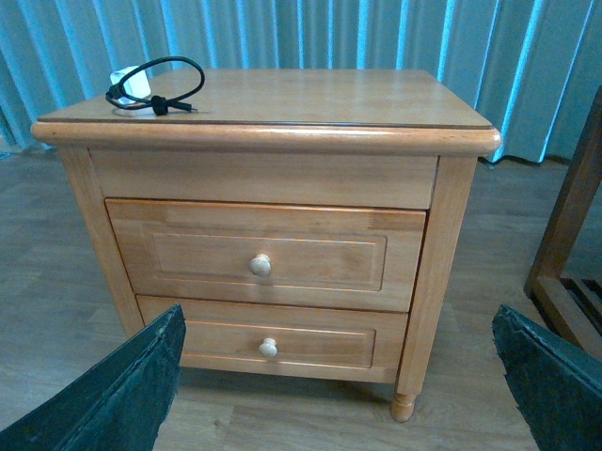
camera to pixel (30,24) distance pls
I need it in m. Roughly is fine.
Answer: 1.5 m
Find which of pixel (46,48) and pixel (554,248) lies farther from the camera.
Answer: Pixel (46,48)
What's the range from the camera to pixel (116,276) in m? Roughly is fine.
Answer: 0.5 m
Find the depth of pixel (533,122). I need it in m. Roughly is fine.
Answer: 1.5 m
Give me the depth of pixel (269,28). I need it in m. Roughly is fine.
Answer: 1.4 m
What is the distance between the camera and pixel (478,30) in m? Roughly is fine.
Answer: 1.3 m
